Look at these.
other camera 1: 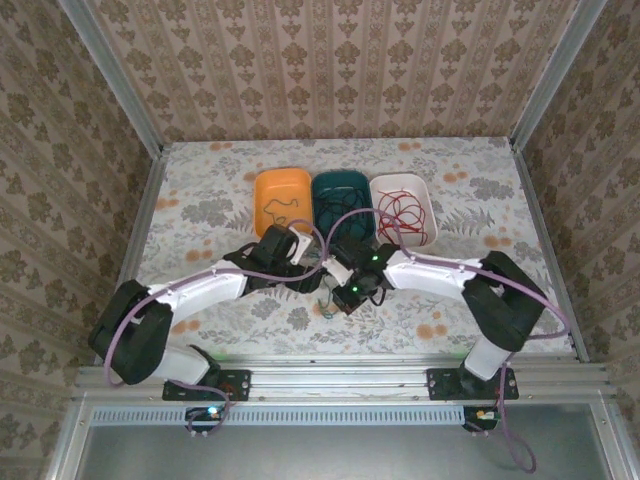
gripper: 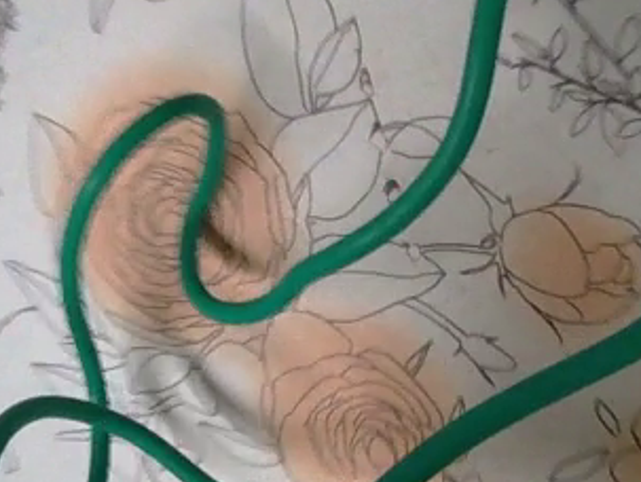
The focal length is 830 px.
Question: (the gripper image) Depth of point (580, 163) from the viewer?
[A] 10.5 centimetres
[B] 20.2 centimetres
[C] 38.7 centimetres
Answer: A

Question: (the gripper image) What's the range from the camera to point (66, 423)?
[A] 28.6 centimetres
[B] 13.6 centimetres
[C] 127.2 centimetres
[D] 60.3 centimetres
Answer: B

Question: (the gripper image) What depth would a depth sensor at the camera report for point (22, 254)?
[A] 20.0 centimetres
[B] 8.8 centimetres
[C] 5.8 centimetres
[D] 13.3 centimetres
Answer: D

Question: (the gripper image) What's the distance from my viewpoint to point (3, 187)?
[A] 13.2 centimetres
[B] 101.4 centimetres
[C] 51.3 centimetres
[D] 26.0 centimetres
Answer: A

